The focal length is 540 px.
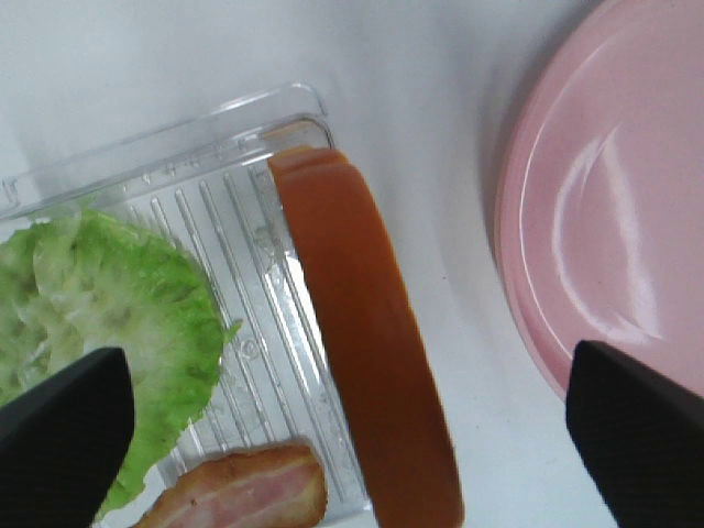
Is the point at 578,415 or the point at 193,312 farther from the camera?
the point at 193,312

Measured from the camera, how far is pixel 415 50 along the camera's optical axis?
22.8 cm

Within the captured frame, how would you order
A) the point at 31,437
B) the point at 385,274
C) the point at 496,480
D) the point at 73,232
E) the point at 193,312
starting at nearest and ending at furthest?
the point at 31,437 < the point at 385,274 < the point at 73,232 < the point at 193,312 < the point at 496,480

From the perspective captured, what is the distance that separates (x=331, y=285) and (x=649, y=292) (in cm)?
19.4

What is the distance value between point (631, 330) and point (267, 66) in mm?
196

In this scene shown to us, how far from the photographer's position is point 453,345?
24.8 cm

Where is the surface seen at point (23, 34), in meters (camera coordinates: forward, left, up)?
(0.225, 0.134, 0.084)

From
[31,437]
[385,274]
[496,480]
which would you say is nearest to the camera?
[31,437]

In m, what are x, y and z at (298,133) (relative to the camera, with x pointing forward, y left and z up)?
(0.231, 0.022, 0.045)

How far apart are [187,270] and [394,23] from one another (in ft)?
0.445

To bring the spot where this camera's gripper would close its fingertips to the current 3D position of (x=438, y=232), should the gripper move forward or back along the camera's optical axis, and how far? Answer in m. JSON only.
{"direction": "forward", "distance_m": 0.119}

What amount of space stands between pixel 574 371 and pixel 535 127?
0.418 feet

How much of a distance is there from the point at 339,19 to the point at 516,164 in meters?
0.094

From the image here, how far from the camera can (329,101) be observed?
9.10 inches

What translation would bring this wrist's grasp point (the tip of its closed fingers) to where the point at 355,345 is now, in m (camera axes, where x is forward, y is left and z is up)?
(-0.018, -0.001, 0.012)

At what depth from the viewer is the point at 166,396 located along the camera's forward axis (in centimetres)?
23.9

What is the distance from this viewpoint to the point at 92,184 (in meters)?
0.188

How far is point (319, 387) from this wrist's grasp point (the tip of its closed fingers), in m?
0.134

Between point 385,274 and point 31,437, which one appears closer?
point 31,437

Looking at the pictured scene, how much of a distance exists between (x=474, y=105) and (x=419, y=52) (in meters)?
0.032

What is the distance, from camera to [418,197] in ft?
0.779

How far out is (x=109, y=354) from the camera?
0.111m

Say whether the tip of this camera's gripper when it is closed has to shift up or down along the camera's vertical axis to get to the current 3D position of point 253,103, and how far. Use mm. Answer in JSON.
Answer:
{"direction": "up", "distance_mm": 79}

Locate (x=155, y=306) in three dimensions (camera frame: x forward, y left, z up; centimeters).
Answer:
(23.4, 8.3, -2.8)

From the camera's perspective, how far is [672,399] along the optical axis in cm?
9.2

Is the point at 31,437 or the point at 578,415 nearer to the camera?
the point at 31,437

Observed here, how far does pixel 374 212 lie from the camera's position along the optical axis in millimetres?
111
